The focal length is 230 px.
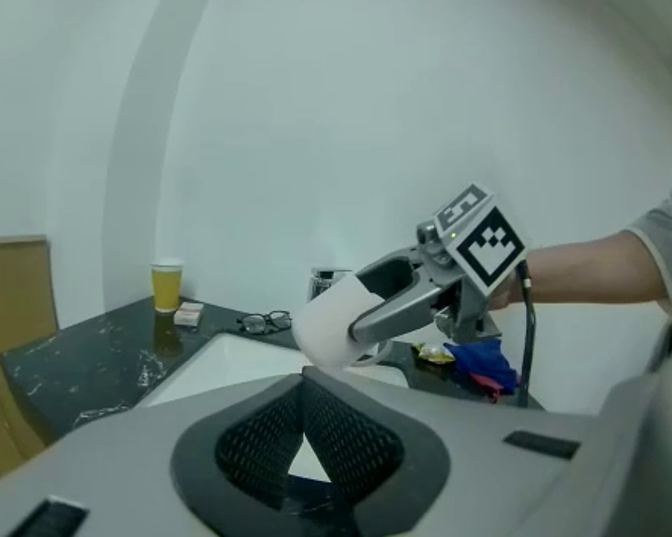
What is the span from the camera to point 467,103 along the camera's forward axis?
54.7 centimetres

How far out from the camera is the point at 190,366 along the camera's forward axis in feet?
1.176

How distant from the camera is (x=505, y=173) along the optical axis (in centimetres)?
58.1

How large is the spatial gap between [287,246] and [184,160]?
41.5 centimetres

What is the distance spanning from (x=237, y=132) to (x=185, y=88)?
269 millimetres

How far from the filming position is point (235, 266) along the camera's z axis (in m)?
0.600

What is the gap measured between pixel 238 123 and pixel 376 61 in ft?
1.444

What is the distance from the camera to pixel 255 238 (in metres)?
0.590

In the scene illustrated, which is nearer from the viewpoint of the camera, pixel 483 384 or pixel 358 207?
pixel 483 384

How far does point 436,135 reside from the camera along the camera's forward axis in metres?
0.561

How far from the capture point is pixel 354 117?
0.547 m

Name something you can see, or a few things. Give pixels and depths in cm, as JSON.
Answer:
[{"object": "cup", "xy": [325, 326], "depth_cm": 21.7}]

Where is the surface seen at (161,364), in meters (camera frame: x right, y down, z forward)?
(-0.294, 0.172, 0.309)

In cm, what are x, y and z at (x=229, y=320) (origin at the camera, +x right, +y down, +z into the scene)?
(-26.9, 13.8, 53.9)

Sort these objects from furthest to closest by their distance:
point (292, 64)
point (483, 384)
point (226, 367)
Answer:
1. point (292, 64)
2. point (483, 384)
3. point (226, 367)

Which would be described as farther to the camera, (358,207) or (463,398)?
(358,207)

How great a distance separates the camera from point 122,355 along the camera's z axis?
28.7cm

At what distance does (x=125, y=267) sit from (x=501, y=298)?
787 mm
